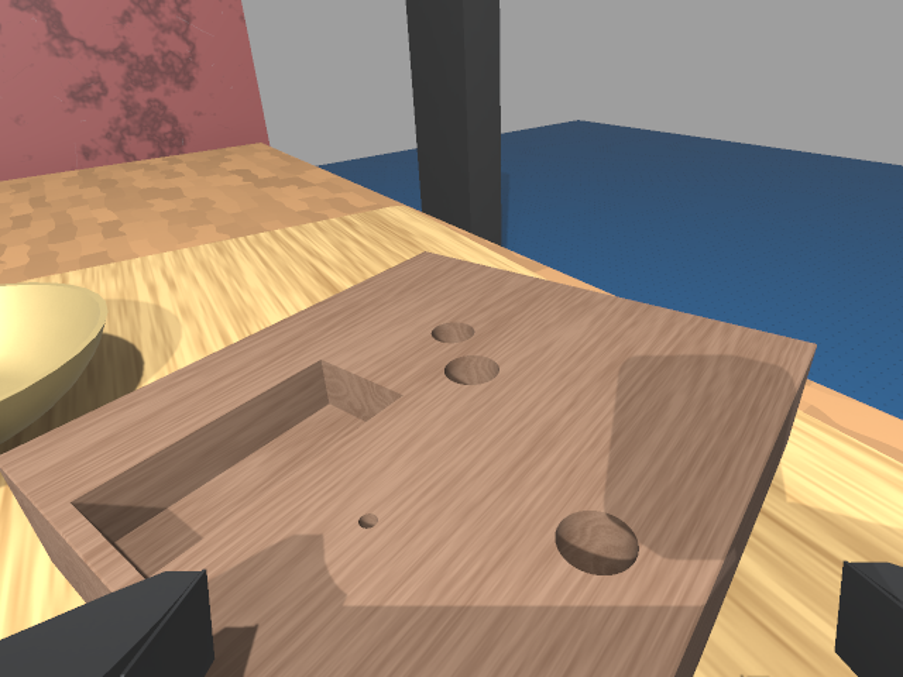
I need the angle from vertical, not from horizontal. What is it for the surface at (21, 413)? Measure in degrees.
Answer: 39 deg.
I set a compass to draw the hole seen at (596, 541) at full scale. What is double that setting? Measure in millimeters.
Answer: 18 millimetres.
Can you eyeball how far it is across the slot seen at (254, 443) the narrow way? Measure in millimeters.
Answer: 38 millimetres.
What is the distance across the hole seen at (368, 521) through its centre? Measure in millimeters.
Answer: 4 millimetres.
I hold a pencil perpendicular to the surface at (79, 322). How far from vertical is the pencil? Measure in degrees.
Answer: 52 deg.
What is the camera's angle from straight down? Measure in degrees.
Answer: 61 deg.
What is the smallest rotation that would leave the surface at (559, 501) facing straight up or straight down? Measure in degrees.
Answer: 0 deg.
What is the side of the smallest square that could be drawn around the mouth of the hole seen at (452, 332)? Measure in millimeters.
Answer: 16 millimetres.
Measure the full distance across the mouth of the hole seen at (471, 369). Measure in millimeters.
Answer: 18 millimetres.
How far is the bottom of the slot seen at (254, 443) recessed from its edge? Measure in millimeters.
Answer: 19 millimetres.
